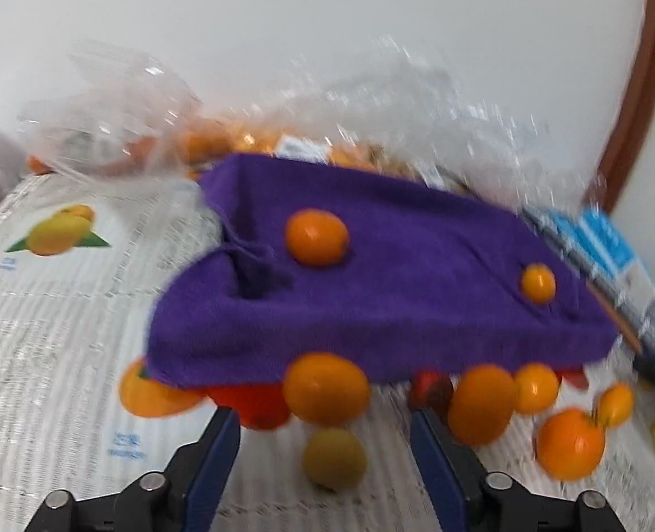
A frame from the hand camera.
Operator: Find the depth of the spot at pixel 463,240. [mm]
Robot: 323
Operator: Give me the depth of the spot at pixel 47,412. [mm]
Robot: 105
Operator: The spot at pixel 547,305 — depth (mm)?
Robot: 271
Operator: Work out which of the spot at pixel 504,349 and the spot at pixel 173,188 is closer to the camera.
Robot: spot at pixel 504,349
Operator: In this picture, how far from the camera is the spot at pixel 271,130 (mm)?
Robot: 381
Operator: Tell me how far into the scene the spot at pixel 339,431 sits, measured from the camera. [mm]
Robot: 121
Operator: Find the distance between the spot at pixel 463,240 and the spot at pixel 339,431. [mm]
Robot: 257
